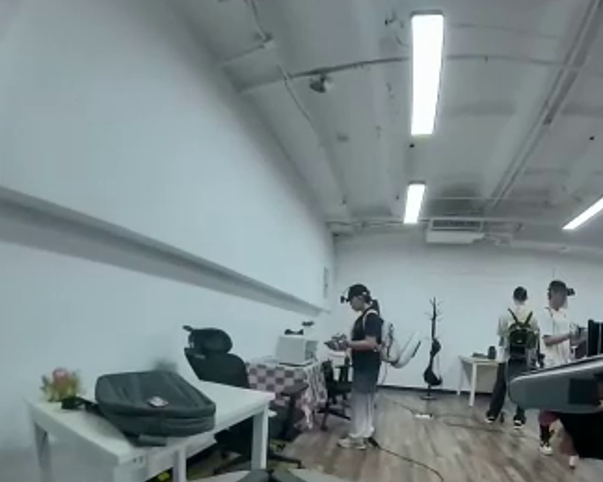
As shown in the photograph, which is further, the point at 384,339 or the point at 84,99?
the point at 384,339

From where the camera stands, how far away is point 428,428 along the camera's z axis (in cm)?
255.9

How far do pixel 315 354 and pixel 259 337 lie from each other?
1.966ft

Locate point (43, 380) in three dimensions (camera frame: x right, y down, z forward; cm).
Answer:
(-88.0, 41.1, 63.7)

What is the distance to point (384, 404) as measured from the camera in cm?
352.5

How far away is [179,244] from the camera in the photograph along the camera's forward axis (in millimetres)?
1522

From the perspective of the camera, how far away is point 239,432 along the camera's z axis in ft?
4.49

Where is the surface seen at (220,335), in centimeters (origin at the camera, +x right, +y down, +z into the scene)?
(-41.6, 47.5, 134.2)

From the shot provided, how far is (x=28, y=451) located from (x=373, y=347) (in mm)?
2296

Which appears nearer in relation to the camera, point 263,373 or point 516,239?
point 263,373

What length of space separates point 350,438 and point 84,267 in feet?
7.95

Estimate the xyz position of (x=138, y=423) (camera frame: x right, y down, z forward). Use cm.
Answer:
(-37.4, 39.8, 47.9)

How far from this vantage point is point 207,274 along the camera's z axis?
1.99 m

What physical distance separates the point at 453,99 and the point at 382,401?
399.4cm

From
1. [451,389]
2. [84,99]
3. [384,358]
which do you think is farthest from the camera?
[451,389]

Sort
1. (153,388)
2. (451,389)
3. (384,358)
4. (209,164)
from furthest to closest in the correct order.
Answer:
(451,389)
(384,358)
(209,164)
(153,388)

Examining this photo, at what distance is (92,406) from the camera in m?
0.59

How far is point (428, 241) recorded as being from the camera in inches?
203.82

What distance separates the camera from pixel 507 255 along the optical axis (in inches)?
191.05

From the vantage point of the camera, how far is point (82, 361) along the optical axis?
37.08 inches

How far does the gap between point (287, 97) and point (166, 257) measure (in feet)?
6.24

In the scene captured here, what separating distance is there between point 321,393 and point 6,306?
2607 millimetres

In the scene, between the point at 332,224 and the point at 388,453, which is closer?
the point at 388,453
